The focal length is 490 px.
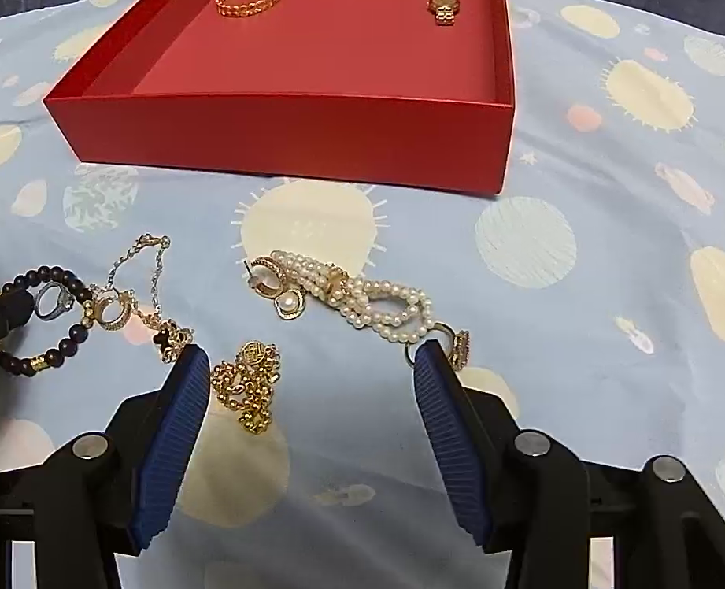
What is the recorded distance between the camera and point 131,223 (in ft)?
0.72

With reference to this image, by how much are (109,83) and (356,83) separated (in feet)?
0.52

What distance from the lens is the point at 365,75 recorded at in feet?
0.87

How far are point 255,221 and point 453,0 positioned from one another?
221mm

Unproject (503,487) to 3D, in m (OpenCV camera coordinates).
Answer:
(0.024, 0.033, 0.076)

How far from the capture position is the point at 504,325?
18.4cm

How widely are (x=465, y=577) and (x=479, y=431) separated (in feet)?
0.28

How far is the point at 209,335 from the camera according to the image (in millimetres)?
189

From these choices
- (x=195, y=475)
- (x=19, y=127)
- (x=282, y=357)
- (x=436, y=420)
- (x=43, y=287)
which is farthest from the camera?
(x=19, y=127)

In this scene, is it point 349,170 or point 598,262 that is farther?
point 349,170

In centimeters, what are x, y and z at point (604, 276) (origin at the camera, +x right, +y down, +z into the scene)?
(10.3, -0.4, 18.9)

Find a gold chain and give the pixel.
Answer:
[248,383]

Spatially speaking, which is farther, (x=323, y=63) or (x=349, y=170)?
(x=323, y=63)

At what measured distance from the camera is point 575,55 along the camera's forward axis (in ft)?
0.88

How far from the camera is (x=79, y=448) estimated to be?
72 millimetres

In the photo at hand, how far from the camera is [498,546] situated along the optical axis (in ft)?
0.23

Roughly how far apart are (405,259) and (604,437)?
10.8 centimetres

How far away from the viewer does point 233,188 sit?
226 mm
